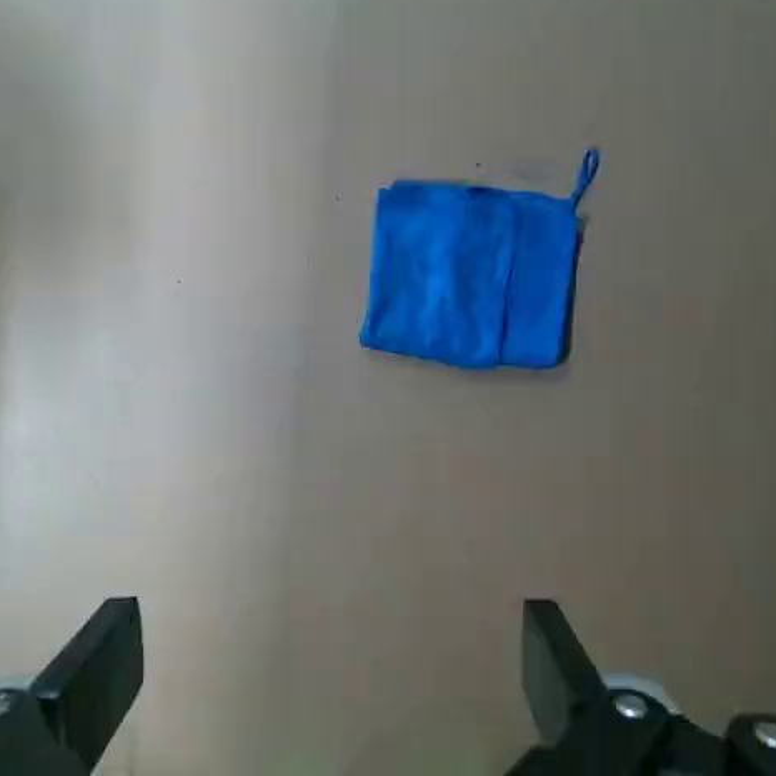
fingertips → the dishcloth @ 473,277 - 43 centimeters
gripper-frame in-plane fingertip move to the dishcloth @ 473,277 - right by 9 centimeters; up by 10 centimeters
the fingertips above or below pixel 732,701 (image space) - above
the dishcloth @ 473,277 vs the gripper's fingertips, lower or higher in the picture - higher
